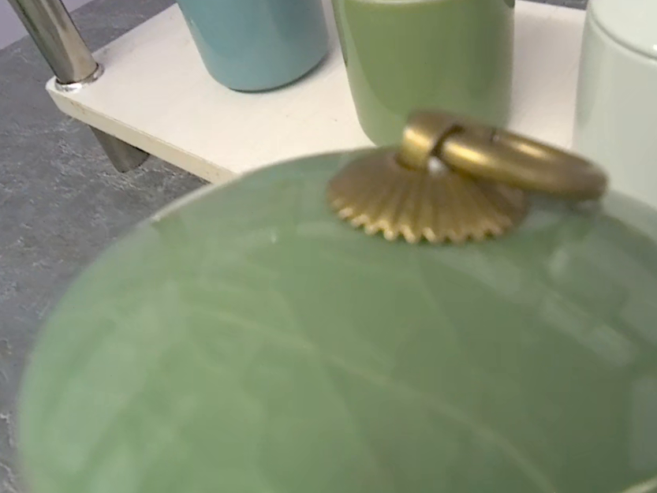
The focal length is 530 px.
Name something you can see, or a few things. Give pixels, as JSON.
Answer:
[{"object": "green tea canister", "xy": [407, 444]}]

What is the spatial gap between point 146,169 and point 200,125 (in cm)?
11.9

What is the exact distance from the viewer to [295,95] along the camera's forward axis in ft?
0.995

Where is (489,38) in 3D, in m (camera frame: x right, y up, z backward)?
(0.064, 0.076, -0.201)

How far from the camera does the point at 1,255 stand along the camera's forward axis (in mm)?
376

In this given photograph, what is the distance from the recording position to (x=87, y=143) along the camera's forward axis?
0.450 meters

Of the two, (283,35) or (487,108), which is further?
(283,35)

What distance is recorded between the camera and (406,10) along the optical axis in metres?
0.191

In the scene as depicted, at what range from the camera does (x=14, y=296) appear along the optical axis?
0.347 m

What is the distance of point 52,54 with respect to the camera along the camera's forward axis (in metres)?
0.349

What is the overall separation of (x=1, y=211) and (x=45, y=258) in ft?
0.242

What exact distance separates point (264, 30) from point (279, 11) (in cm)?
1.2

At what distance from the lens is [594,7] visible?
0.151 meters

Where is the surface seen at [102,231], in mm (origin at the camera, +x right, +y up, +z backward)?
(-144, 9, -370)

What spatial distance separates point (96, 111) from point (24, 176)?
5.22 inches

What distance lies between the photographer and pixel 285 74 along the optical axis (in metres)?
0.302
